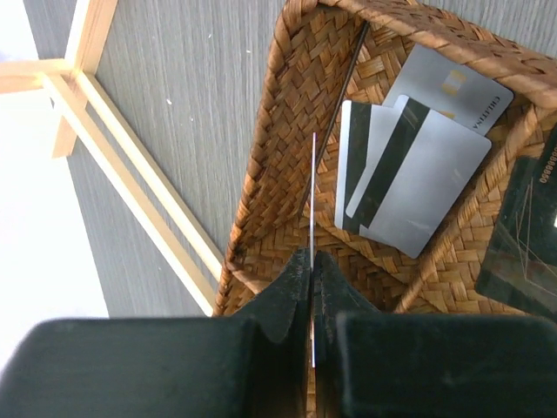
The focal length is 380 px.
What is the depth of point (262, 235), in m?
0.237
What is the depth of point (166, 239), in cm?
31.7
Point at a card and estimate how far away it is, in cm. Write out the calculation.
Pixel: (439, 82)
Edge pixels: (399, 73), (496, 120)
Size in pixels = √((496 − 399)² + (120 − 73)²) = 108 px
True size ≈ 5.4 cm
Depth = focal length × true size / size in pixels = 380 × 5.4 / 108 = 19.0 cm
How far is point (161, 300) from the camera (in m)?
0.449
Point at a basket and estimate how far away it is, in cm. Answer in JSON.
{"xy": [344, 41], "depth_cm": 18.5}
